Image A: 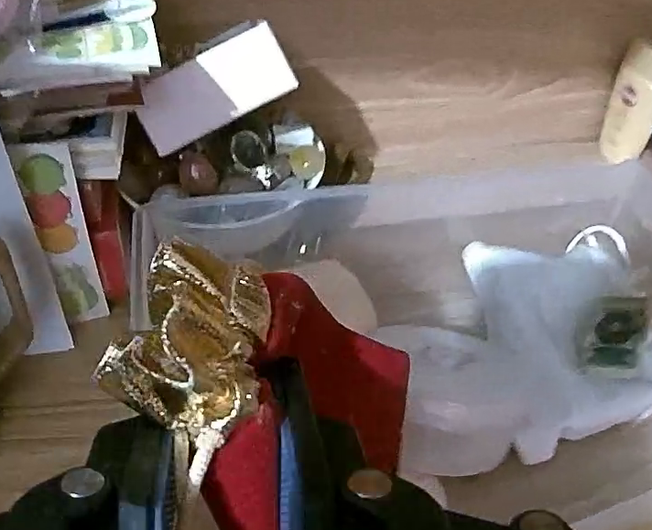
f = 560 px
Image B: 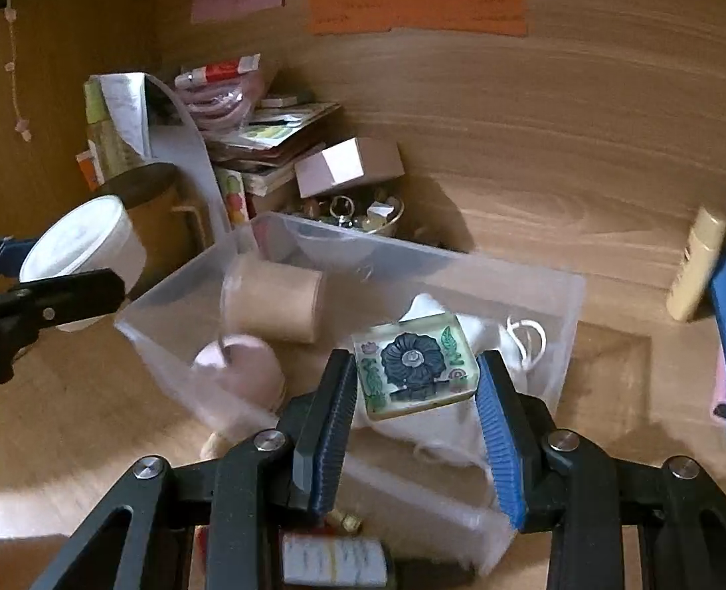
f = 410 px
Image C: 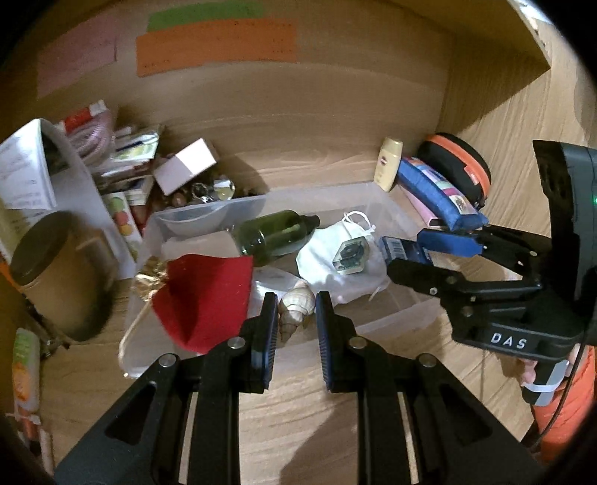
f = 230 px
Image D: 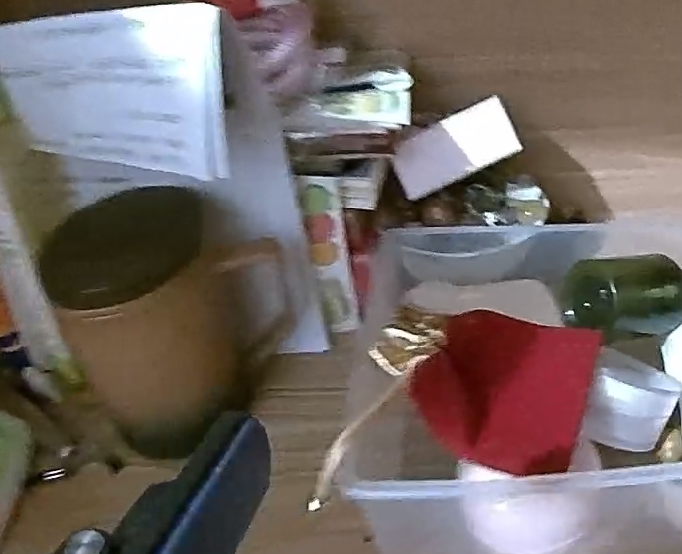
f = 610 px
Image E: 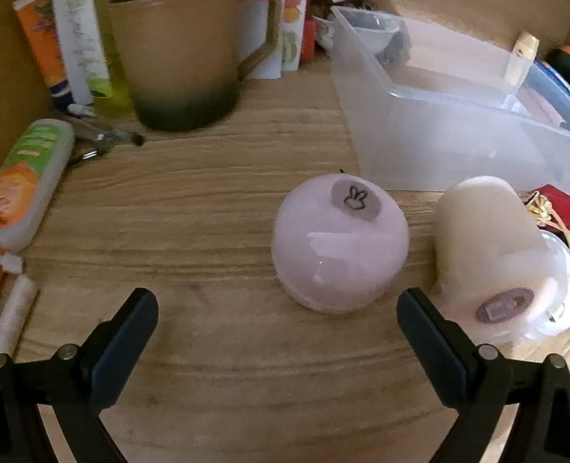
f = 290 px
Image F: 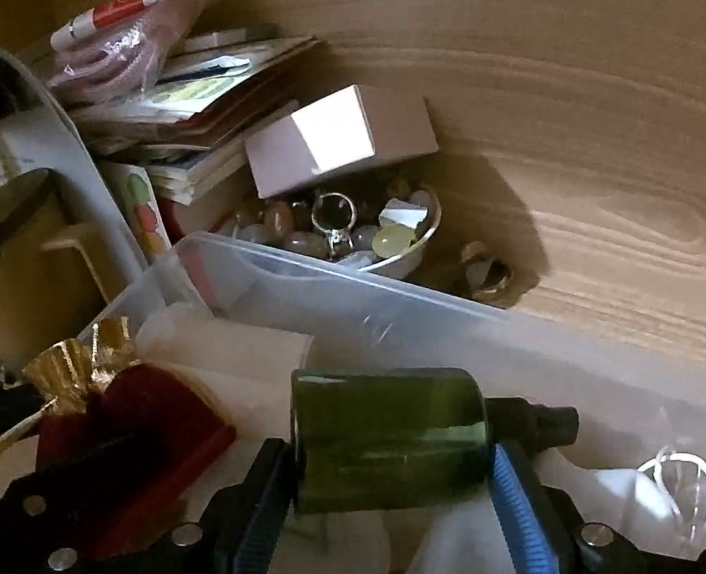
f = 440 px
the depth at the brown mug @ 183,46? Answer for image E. about 13.8cm
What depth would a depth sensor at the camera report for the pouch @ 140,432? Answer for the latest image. about 11.7cm
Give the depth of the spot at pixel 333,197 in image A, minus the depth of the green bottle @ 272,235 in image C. 4.4cm
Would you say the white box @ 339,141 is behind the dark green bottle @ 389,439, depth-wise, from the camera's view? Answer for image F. yes
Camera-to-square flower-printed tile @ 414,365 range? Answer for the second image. about 12.2cm
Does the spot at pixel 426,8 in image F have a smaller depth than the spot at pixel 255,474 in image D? no
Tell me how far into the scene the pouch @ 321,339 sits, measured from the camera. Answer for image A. about 12.4cm
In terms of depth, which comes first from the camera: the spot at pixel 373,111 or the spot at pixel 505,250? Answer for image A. the spot at pixel 505,250
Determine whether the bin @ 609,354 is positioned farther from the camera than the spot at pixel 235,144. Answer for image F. no
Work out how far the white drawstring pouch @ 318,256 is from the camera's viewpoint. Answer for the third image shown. about 21.5cm
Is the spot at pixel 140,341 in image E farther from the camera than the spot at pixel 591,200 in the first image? no
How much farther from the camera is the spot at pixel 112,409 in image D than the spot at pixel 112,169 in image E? 12.1cm
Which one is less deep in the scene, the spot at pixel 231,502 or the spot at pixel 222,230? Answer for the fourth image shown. the spot at pixel 231,502
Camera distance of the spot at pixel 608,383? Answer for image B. about 24.9cm
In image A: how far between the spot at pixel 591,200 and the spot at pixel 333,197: about 14.5cm
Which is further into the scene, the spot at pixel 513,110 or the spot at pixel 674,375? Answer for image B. the spot at pixel 513,110
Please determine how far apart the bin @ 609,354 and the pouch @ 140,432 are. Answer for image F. about 14.5cm
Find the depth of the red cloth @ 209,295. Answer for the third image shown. about 15.2cm
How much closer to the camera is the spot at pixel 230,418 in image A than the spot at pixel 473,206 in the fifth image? 2.5cm
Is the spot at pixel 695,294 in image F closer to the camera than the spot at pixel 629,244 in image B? yes
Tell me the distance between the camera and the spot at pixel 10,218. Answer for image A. about 18.8cm
